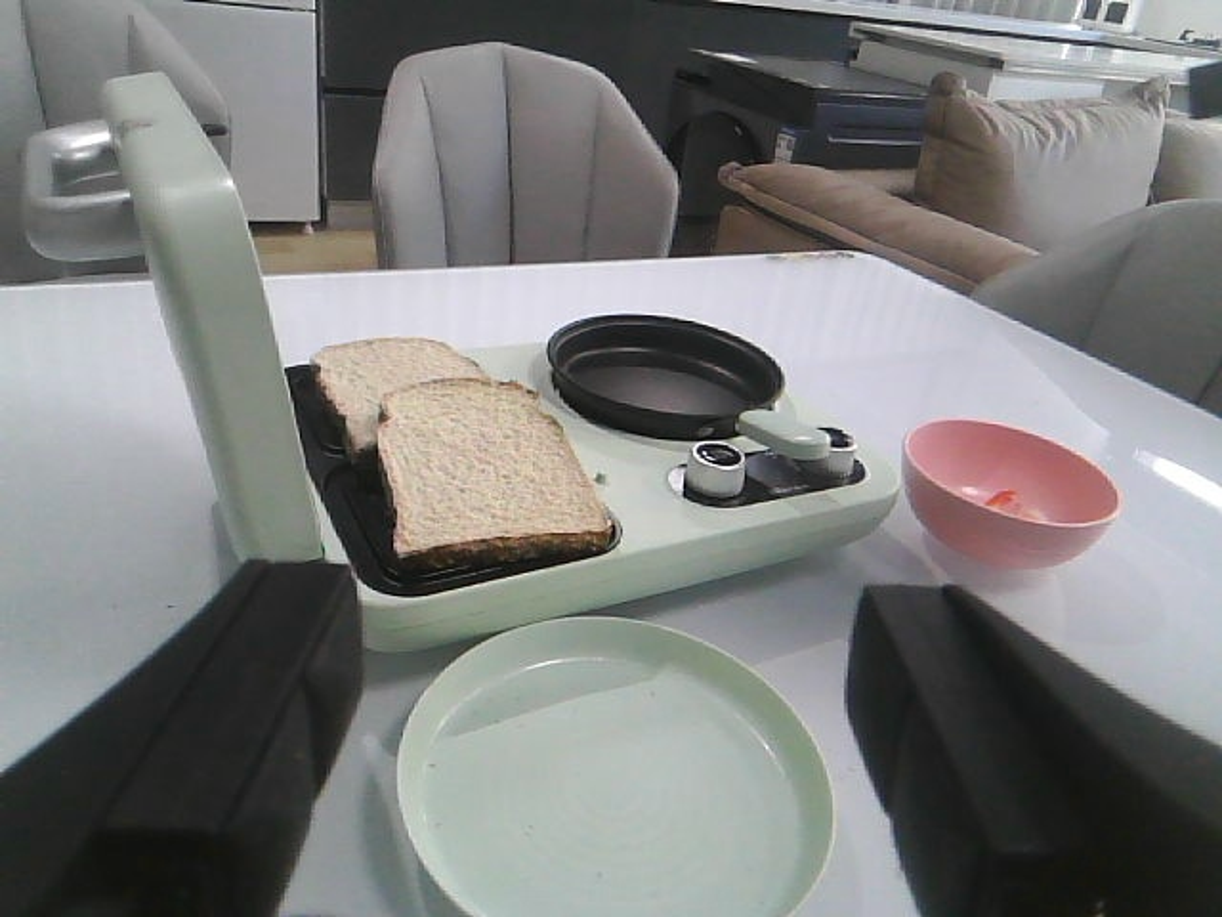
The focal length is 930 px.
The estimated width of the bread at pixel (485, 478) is 4 inches.
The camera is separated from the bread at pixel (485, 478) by 19 inches.
